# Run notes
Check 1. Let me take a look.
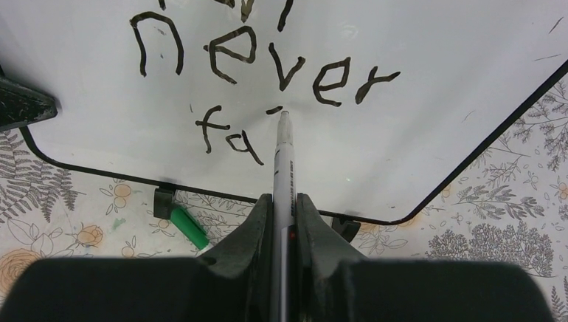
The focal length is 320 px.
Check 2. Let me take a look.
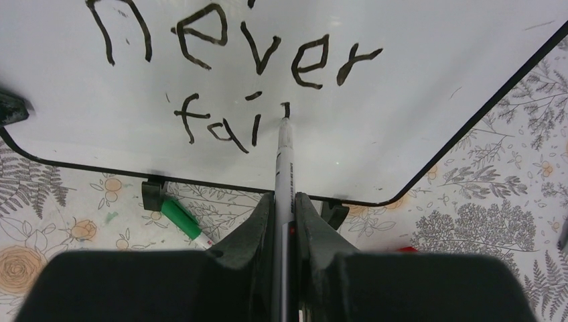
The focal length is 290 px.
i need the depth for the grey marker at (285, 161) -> It's 14.9 centimetres away.
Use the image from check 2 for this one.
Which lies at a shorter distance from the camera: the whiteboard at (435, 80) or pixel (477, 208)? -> The whiteboard at (435, 80) sits closer.
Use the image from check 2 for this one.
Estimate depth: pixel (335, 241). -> I'd say 8.5 centimetres.
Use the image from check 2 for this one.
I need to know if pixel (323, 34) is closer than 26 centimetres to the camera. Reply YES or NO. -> YES.
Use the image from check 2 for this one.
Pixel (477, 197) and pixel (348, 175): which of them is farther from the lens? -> My answer is pixel (477, 197).
